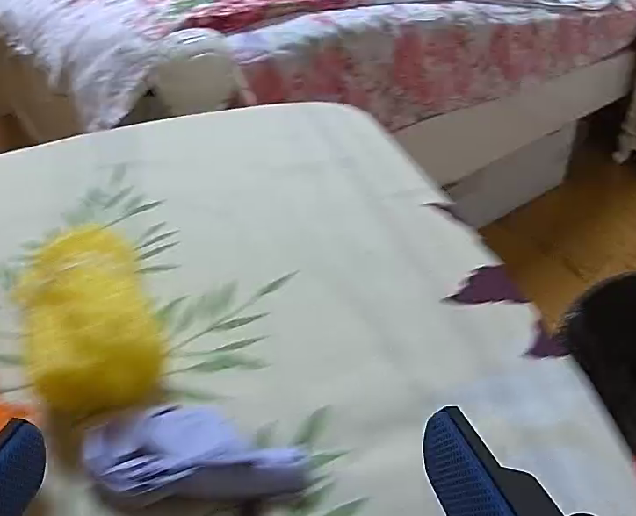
Determine whether the surface at (457, 501) is positioned at a distance of less than 200mm from the camera. Write 1 for yes and 0 for no.
Answer:
1
How do the surface at (25, 452) and the surface at (513, 232) compare, which is closer to the camera? Answer in a sentence.
Answer:
Between the surface at (25, 452) and the surface at (513, 232), the lens is nearest to the surface at (25, 452).
Guess how far the surface at (556, 96) is from the lens. Answer in a sentence.
Answer:
The camera sees the surface at (556, 96) at a depth of 1238mm.
Say the depth of the surface at (569, 318). Answer in a sentence.
Answer:
The picture puts the surface at (569, 318) at a depth of 331mm.
Which of the surface at (581, 180) and the surface at (541, 334) is the camera farther from? Answer in a sentence.
Answer:
Comparing how far the surface at (581, 180) and the surface at (541, 334) are from the camera, the farther is the surface at (581, 180).
